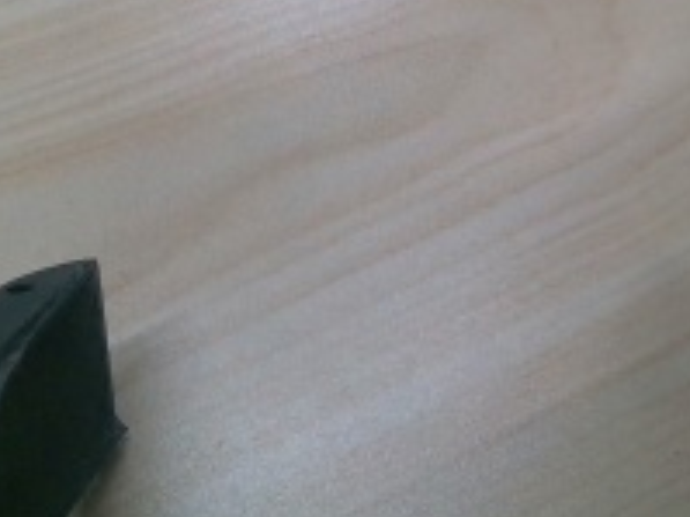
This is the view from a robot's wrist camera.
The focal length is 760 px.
**Question:** So is the surface at (636,459) further from the camera than 2.8 in, would you say? (Y/N)
**Answer:** Y

**Question:** Find the depth of the surface at (251,12). Answer in inches. No need to be exact.
**Answer:** 6

**Question:** How far does the camera sit from the surface at (462,438)? Answer in inches. No need to be exact.
**Answer:** 5

**Question:** distance camera the surface at (663,515)
Answer in inches. No need to be exact.
**Answer:** 4

